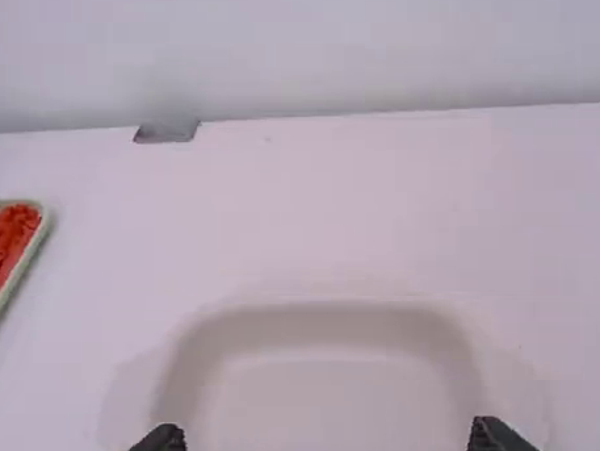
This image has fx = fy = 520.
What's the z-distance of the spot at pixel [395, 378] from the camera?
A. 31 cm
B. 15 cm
A.
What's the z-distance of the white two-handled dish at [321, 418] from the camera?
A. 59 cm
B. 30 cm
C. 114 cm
B.
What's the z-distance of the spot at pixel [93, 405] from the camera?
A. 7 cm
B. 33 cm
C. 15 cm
B.
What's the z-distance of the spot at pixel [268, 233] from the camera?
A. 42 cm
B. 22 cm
A.
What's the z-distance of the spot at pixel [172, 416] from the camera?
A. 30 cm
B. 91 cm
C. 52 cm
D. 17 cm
A.
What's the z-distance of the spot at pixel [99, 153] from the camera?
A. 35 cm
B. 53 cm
B.
